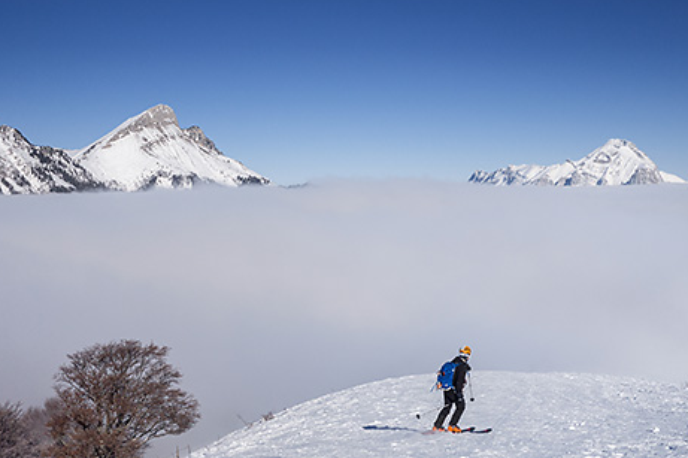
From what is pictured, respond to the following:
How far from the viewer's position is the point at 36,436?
63334 millimetres

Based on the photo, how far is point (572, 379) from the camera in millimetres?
25428

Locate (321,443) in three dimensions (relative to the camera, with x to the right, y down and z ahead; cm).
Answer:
(-65, 692, 1532)

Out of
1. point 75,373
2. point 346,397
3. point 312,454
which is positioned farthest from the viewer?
point 75,373

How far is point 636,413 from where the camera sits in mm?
16228

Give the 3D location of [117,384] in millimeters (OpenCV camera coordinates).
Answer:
(-14340, 10059, 31788)

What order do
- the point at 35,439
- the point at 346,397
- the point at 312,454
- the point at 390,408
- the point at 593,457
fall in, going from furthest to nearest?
the point at 35,439 > the point at 346,397 > the point at 390,408 > the point at 312,454 > the point at 593,457

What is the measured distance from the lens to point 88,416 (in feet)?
98.5

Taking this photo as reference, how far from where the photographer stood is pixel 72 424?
102ft

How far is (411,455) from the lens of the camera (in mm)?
12460

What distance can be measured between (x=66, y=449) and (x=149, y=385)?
212 inches

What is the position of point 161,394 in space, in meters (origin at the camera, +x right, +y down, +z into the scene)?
(-11.80, 11.02, 32.41)

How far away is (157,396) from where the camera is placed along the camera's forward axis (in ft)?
105

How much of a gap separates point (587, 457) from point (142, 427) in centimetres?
2822

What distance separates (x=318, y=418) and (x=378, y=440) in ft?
20.2

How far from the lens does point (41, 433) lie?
230 feet

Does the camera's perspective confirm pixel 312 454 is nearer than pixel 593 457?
No

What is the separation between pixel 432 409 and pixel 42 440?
61.1 m

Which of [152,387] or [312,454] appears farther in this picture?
[152,387]

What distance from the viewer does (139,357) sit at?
34322mm

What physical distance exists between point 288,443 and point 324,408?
686cm

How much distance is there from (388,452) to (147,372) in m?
25.5

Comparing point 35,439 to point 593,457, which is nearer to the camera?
point 593,457
